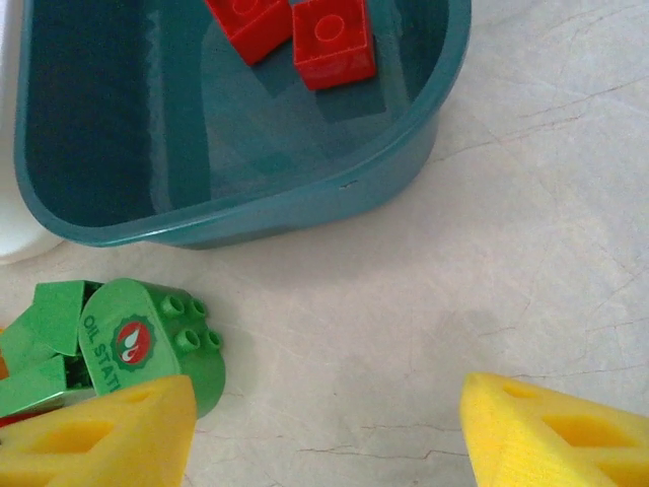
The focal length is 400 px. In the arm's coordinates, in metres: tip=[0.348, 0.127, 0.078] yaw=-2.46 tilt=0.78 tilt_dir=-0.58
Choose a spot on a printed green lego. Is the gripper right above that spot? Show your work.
Printed green lego: pixel (132, 340)
Spot straight below the gripper: (376, 380)
Offset right in the image ~ -0.089 m
Offset up in the image ~ 0.016 m
Image right, in the arm's axes = (cos(yaw), sin(yaw)) = (cos(-2.46), sin(-2.46)) = (-0.777, -0.630)
Image up, in the arm's axes = (-sin(yaw), cos(yaw)) = (0.630, -0.777)
Move = offset right * image right + offset up * image up = -0.089 * (-0.777, -0.630) + 0.016 * (0.630, -0.777) = (0.079, 0.044) m
New position = tip + move = (0.348, 0.127) + (0.079, 0.044) = (0.427, 0.171) m
Length of the move = sqrt(0.079**2 + 0.044**2) = 0.090 m
Lined up (within 0.02 m)? 0.090 >= 0.02, so no
